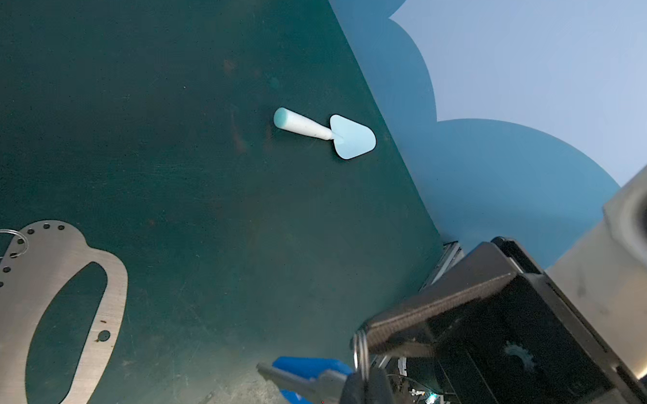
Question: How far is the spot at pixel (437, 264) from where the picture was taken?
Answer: Approximately 62.8 centimetres.

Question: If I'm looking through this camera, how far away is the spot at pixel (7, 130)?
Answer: Approximately 28.6 centimetres.

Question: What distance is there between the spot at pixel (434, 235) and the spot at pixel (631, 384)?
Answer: Approximately 55.0 centimetres.

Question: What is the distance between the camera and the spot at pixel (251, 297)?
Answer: Approximately 37.1 centimetres.

